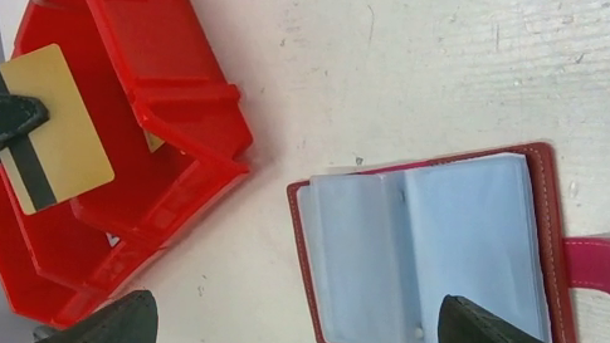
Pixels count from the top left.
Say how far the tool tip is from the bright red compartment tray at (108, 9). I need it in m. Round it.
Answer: 0.25
